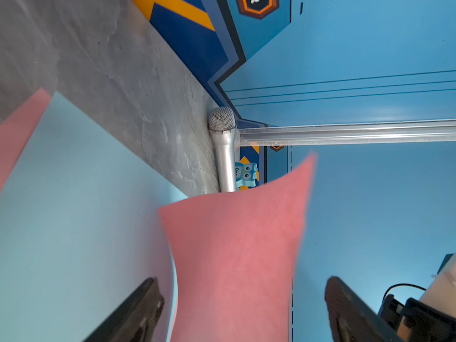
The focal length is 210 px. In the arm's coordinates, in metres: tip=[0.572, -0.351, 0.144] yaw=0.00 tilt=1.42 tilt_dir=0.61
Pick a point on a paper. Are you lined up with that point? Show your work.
Paper: pixel (70, 242)
Spot straight below the gripper: (34, 273)
Error right in the picture ≈ 0.018 m
Error up in the picture ≈ 0.012 m
Picture right, in the arm's axes = (cos(yaw), sin(yaw)) = (cos(0.00), sin(0.00)) = (1.000, 0.000)
Picture up, in the arm's axes = (-sin(yaw), cos(yaw)) = (0.000, 1.000)
Move = error right · picture right + error up · picture up = 0.018 · (1.000, 0.000) + 0.012 · (0.000, 1.000) = (0.018, 0.012) m
Goal = tip + move = (0.572, -0.351) + (0.018, 0.012) = (0.590, -0.339) m
Distance to move = √(0.018² + 0.012²) = 0.022 m
Lined up (within 0.02 m)? 0.022 ≥ 0.02, so no
